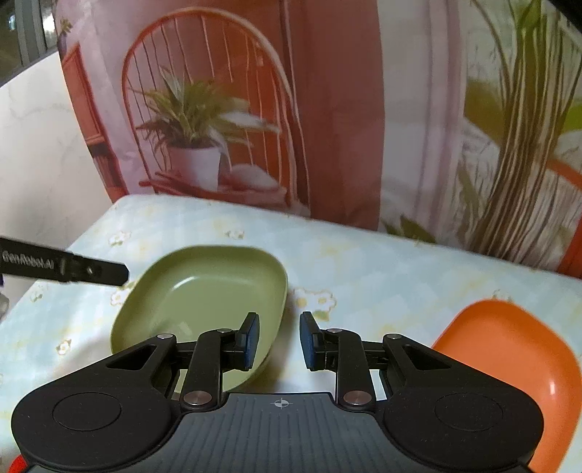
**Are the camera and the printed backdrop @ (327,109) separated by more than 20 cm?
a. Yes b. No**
a.

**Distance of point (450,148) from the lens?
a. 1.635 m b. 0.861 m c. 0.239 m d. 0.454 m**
c.

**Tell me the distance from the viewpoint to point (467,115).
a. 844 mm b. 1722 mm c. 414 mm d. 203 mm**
d.

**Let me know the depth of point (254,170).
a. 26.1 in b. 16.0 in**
b.

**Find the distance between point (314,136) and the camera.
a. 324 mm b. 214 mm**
a.

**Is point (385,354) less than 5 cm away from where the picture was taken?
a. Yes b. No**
b.

